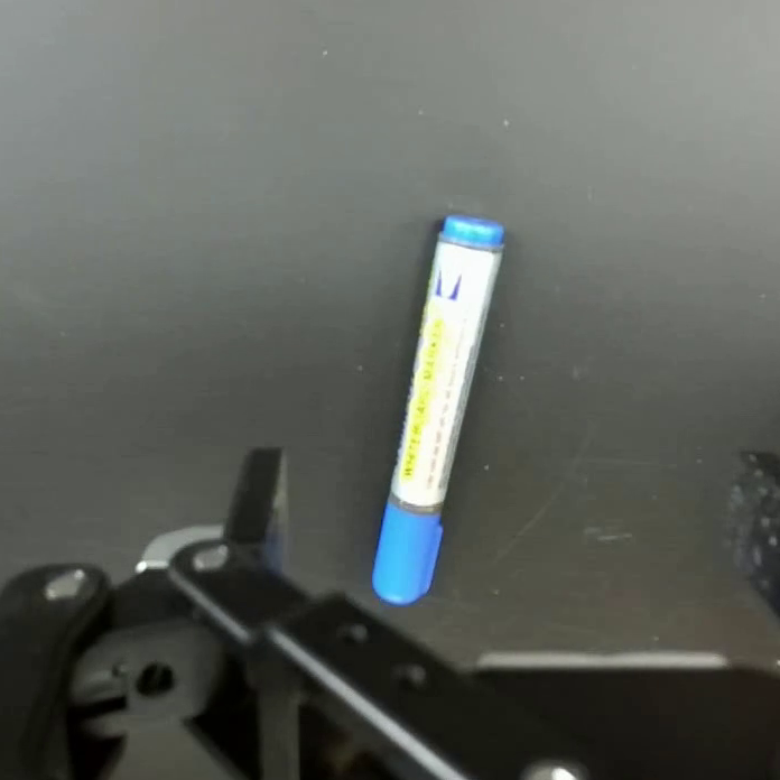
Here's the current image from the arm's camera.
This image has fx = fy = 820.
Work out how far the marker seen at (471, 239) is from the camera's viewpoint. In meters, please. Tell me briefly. In this image, the depth of the marker seen at (471, 239) is roughly 0.233 meters.
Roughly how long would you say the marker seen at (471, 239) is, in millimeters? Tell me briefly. Tip to tip, the marker seen at (471, 239) measures about 127 millimeters.
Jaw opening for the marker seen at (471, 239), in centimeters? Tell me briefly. The marker seen at (471, 239) is roughly 1.7 centimeters across.
